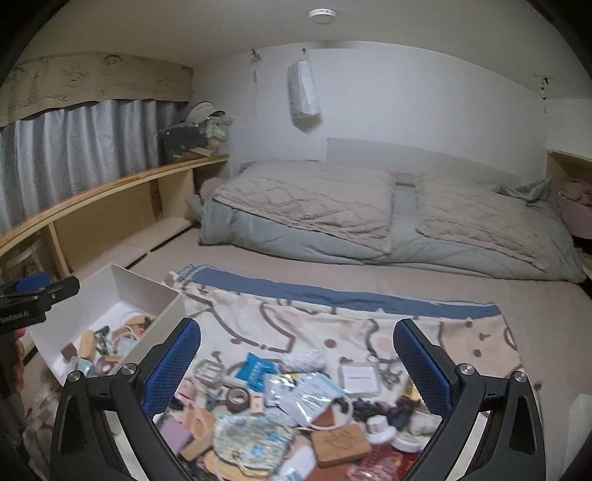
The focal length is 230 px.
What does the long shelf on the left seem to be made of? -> It seems to be made of wood.
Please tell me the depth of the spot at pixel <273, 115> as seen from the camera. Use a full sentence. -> From where the picture was taken, the spot at pixel <273, 115> is about 103.5 centimeters away.
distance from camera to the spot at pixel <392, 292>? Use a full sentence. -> The distance between the lens and the spot at pixel <392, 292> is 62.1 centimeters.
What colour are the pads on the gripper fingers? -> Dark blue
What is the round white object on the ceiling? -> It looks like a smoke detector or a small ceiling light.
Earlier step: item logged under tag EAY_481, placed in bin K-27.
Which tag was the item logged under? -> The item was logged under tag EAY_481.
